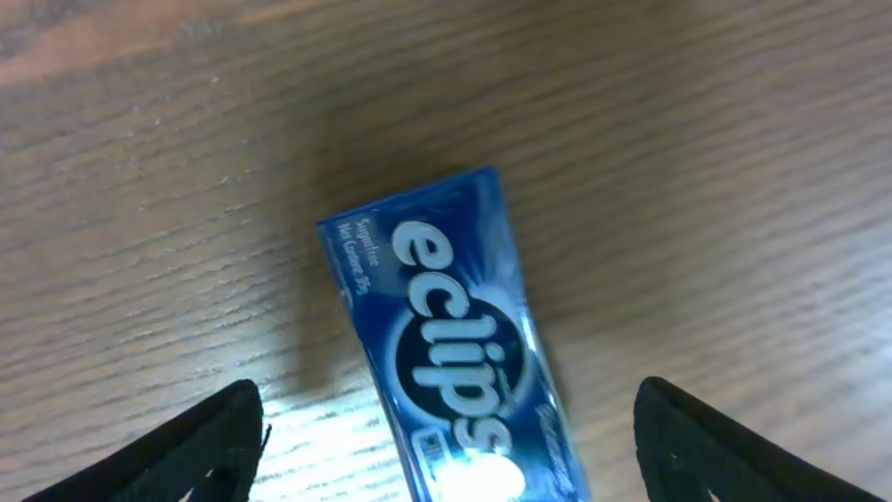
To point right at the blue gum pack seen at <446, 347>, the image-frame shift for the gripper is up.
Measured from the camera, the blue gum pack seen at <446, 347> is 3.6 in away.
